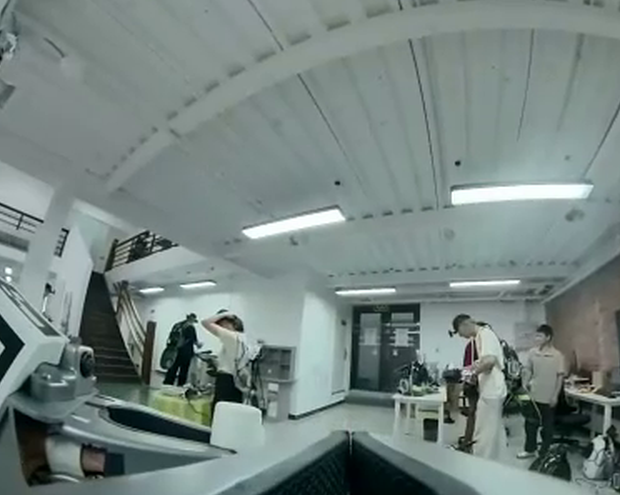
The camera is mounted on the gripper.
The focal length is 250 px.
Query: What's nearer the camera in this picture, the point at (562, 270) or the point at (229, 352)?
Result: point at (229, 352)
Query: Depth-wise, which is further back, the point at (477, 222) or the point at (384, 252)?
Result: point at (384, 252)
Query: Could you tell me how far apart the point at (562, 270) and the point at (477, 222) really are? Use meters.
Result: 2.49
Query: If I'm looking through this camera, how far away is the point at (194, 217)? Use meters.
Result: 3.69
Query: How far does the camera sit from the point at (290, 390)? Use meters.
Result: 4.09
